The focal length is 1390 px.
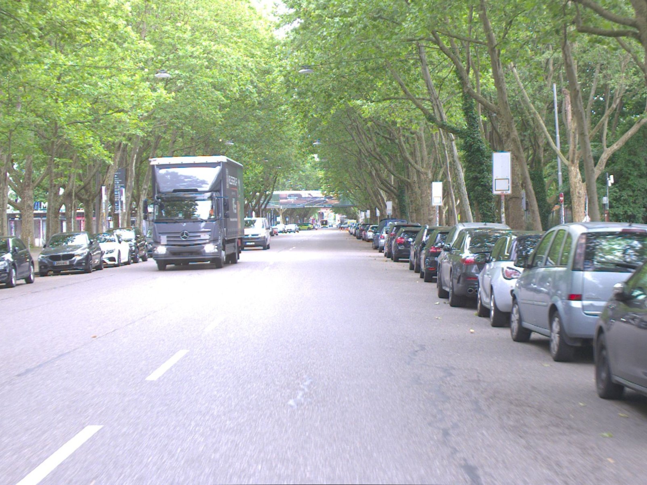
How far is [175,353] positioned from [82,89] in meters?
43.0

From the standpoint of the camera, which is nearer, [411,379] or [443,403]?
[443,403]

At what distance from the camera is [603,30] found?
960 inches

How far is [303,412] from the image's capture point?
11.0 m

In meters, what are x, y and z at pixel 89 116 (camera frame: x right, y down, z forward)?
(-9.61, -5.15, 56.96)

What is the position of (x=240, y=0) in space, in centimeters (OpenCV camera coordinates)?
(-436, -1267, 7279)

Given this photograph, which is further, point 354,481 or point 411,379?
point 411,379

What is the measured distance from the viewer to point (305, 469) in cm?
859

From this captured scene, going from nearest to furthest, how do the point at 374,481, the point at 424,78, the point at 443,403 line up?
1. the point at 374,481
2. the point at 443,403
3. the point at 424,78

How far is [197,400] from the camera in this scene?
1172 centimetres

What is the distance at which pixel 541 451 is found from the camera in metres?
9.42

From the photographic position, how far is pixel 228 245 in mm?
46843

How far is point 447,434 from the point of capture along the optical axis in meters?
9.95

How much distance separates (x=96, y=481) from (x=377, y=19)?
31.2 metres

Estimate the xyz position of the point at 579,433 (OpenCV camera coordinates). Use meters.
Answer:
(1.92, 1.42, 10.41)

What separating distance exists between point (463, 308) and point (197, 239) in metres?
22.2

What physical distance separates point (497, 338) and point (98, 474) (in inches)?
447

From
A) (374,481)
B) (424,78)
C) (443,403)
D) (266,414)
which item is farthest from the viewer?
(424,78)

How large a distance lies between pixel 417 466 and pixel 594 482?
1101 millimetres

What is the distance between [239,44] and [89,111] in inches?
916

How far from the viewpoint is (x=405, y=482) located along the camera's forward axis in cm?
810

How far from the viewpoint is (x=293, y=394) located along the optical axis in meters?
12.2

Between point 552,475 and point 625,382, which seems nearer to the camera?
point 552,475
